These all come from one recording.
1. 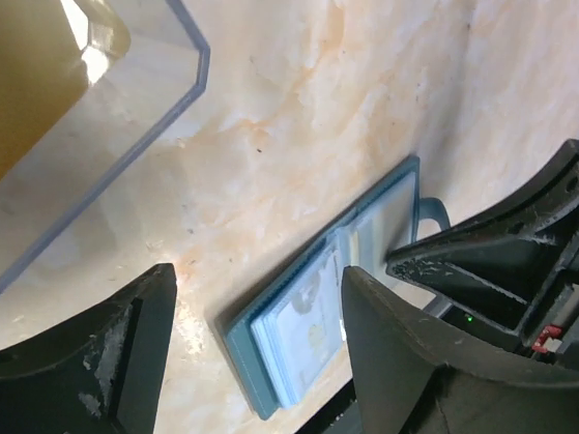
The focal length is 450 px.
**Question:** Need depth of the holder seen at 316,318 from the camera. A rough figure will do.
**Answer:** 25 cm.

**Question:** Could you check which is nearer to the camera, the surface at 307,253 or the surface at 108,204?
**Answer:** The surface at 108,204.

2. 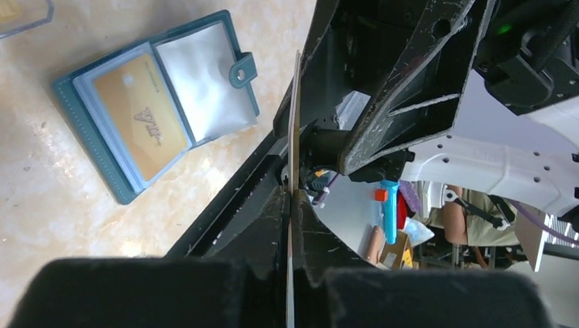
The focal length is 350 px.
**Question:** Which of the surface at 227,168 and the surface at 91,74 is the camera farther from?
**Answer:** The surface at 227,168.

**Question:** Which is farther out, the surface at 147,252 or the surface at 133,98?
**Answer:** The surface at 147,252.

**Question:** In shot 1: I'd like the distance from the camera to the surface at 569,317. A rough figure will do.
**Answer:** 24 cm.

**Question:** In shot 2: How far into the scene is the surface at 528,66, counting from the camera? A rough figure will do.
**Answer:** 25 cm.

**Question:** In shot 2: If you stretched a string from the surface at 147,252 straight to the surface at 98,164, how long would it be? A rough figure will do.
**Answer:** 9 cm.

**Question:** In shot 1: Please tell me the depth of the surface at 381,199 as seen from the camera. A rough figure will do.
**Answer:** 26 cm.

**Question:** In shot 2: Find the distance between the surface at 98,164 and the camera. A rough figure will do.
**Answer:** 25 cm.

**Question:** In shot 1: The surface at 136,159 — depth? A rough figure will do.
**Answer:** 14 cm.

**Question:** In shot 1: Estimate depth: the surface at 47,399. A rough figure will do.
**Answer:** 6 cm.

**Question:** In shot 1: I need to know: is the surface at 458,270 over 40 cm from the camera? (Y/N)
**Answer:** N.

